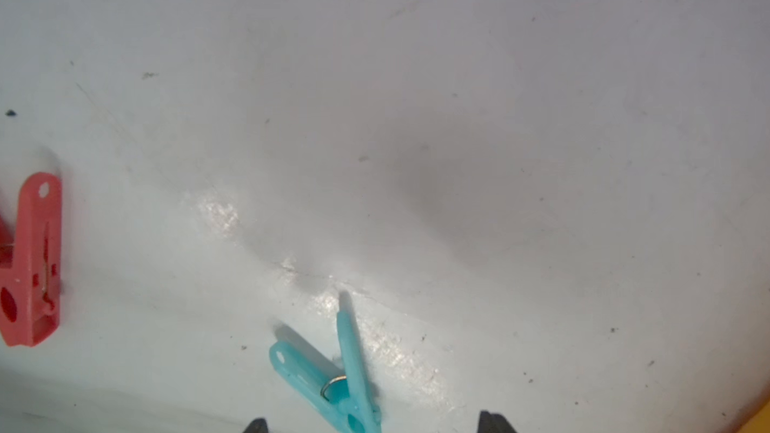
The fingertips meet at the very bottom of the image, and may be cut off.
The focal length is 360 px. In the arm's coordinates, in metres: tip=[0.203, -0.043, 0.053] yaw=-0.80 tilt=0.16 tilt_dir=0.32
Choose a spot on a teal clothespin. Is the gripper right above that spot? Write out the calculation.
Teal clothespin: at (341, 397)
Where the gripper would land: (355, 330)
Error right in the picture ≈ -0.006 m
Error up in the picture ≈ -0.025 m
Picture right, in the arm's axes = (cos(yaw), sin(yaw)) = (cos(-0.80), sin(-0.80)) = (0.697, -0.717)
Picture up, in the arm's axes = (-sin(yaw), cos(yaw)) = (0.717, 0.697)
Move = error right · picture right + error up · picture up = -0.006 · (0.697, -0.717) + (-0.025) · (0.717, 0.697) = (-0.022, -0.013) m
Target = tip + move = (0.203, -0.043) + (-0.022, -0.013) = (0.181, -0.056) m
Distance to move = √((-0.022)² + (-0.013)²) = 0.026 m
Lined up (within 0.02 m)? 0.026 ≥ 0.02, so no
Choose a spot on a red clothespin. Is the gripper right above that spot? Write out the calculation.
Red clothespin: at (17, 278)
Where the gripper would land: (355, 330)
Error right in the picture ≈ -0.105 m
Error up in the picture ≈ 0.028 m
Picture right, in the arm's axes = (cos(yaw), sin(yaw)) = (cos(-0.80), sin(-0.80)) = (0.697, -0.717)
Picture up, in the arm's axes = (-sin(yaw), cos(yaw)) = (0.717, 0.697)
Move = error right · picture right + error up · picture up = -0.105 · (0.697, -0.717) + 0.028 · (0.717, 0.697) = (-0.053, 0.095) m
Target = tip + move = (0.203, -0.043) + (-0.053, 0.095) = (0.150, 0.052) m
Distance to move = √((-0.053)² + 0.095²) = 0.109 m
Lined up (within 0.02 m)? 0.109 ≥ 0.02, so no
